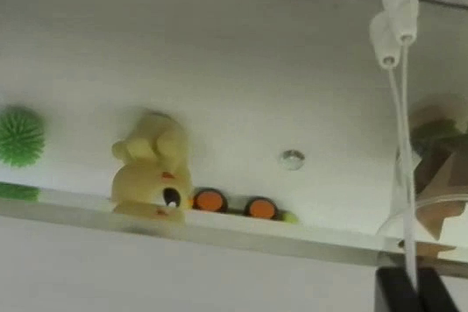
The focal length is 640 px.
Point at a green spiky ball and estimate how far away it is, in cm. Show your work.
Location: (16, 136)
Edges: (16, 106), (16, 166)
Apparent size = 166 - 106 = 60 px
Actual size ≈ 4.3 cm
Depth = focal length · actual size / apparent size = 640 · 4.3 / 60 = 45.9 cm
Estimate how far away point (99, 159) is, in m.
0.498
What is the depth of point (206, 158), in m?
0.488
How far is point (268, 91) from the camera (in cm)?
43.2
